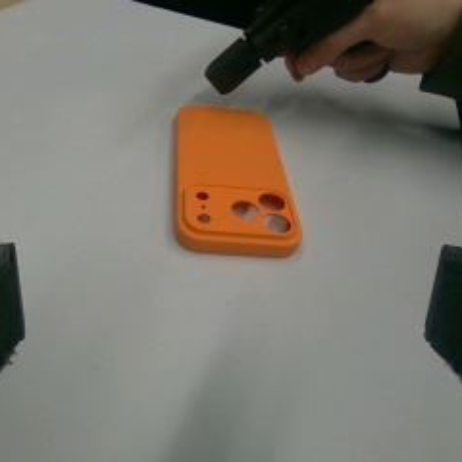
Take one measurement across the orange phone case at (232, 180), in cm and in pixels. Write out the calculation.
True size ≈ 7.6 cm
Edge pixels: (176, 180), (287, 180)
Size in the image = 287 - 176 = 111 px
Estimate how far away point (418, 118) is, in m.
0.39
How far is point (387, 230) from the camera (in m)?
0.28
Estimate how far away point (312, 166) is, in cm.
31.8
